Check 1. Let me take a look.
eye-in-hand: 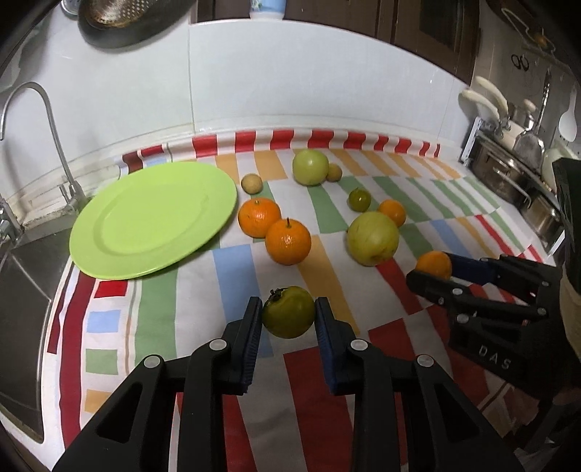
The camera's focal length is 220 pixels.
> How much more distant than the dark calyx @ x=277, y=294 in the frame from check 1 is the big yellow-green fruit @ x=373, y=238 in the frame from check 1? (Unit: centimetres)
6.6 cm
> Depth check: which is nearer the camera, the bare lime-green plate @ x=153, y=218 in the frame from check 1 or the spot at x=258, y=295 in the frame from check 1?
the spot at x=258, y=295 in the frame from check 1
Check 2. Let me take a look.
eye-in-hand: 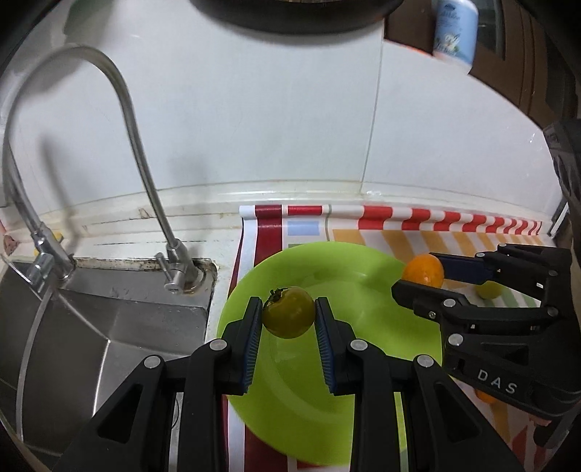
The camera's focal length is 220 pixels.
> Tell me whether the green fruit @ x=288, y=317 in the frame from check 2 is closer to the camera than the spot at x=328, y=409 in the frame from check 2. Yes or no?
yes
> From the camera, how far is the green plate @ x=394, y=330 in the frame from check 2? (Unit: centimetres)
18.3 cm
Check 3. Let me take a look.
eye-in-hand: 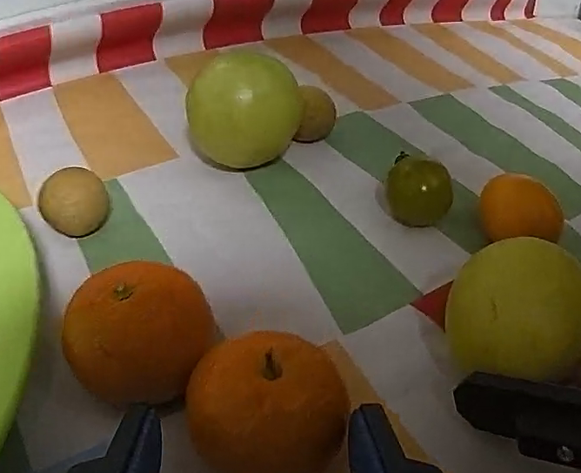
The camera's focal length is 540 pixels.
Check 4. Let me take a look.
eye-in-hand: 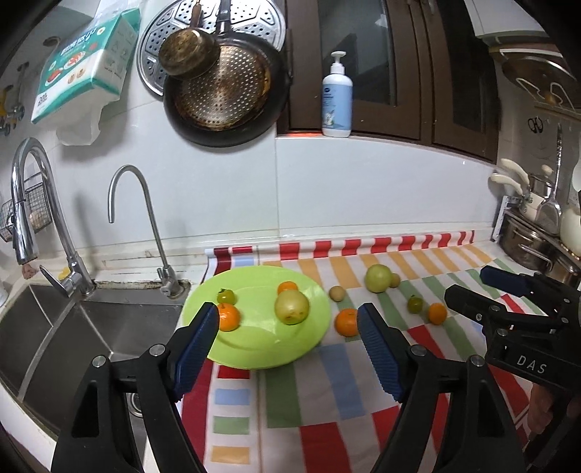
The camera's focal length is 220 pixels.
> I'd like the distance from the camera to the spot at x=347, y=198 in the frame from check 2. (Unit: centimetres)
27.0 cm
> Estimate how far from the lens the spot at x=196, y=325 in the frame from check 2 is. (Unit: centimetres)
23.7 cm
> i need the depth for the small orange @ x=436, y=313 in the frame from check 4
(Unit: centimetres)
27.5 cm
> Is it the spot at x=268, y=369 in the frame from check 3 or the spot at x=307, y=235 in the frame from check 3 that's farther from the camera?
the spot at x=307, y=235 in the frame from check 3
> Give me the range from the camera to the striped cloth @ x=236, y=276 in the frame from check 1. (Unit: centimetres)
18.5 cm
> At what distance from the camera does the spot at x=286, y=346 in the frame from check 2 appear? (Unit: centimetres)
17.2 cm
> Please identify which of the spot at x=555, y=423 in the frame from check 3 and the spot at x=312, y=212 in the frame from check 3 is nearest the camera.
the spot at x=555, y=423 in the frame from check 3
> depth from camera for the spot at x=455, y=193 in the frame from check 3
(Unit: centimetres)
23.1 cm
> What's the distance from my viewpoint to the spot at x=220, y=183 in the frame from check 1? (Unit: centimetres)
25.6 cm
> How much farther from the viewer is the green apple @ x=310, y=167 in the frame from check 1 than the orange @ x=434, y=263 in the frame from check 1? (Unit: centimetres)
12.6 cm
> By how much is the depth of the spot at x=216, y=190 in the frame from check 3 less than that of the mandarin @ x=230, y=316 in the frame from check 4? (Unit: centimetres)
6.2 cm
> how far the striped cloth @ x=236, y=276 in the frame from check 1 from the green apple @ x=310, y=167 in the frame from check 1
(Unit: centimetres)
16.6 cm
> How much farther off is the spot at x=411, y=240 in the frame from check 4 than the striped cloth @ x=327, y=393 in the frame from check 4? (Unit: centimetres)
26.2 cm
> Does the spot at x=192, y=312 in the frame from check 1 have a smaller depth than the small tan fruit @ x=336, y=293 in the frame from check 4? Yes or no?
yes
